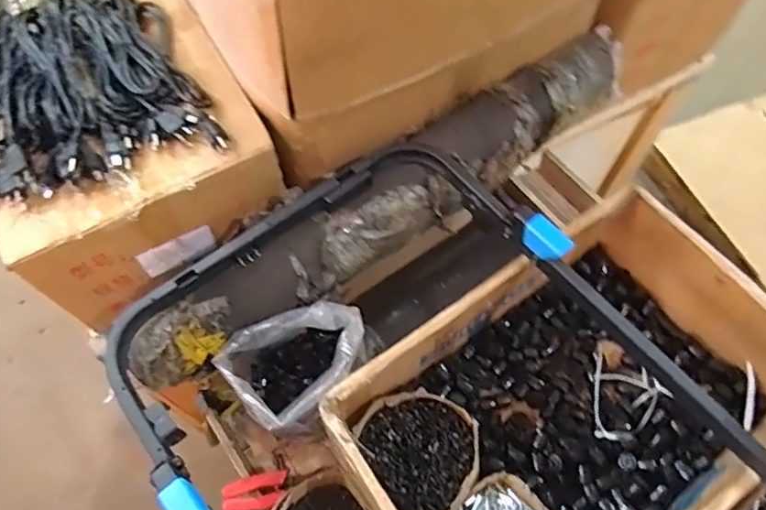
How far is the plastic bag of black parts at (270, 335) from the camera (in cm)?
72.7
